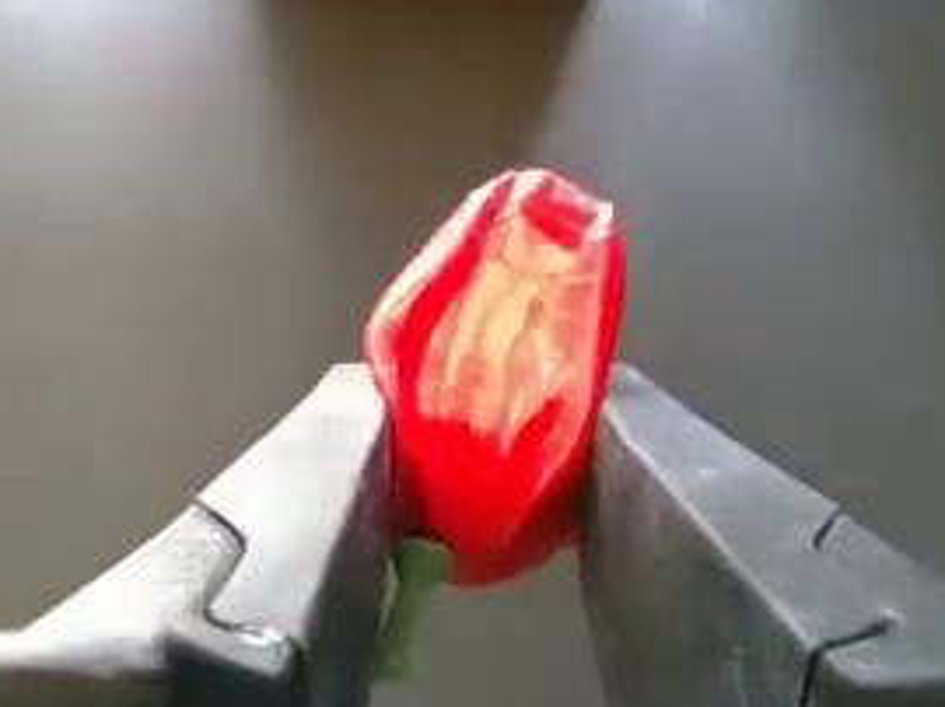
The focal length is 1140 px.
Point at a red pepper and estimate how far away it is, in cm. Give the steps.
Pixel: (495, 320)
Endpoints: (448, 552), (524, 171)
Span in the image = √((524 - 448)² + (552 - 171)²) = 389 px
Real span ≈ 3.5 cm
Distance from the camera = focal length · real span / span in the image = 1140 · 3.5 / 389 = 10.3 cm
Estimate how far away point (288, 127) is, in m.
0.286
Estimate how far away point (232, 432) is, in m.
0.236
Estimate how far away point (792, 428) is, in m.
0.234
